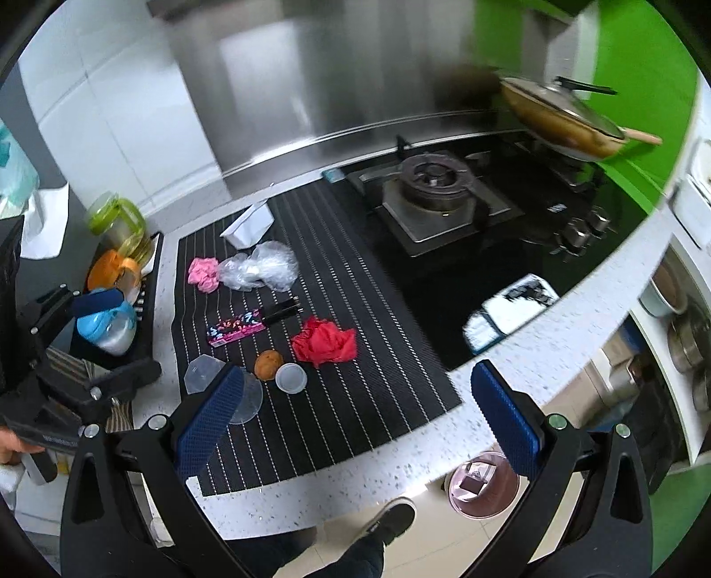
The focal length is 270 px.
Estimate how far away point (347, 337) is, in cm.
28.6
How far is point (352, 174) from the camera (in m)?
0.462
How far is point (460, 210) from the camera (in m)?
0.379
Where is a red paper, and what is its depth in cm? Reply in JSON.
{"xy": [319, 344], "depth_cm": 25.4}
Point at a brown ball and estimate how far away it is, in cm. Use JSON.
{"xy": [270, 360], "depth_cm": 27.7}
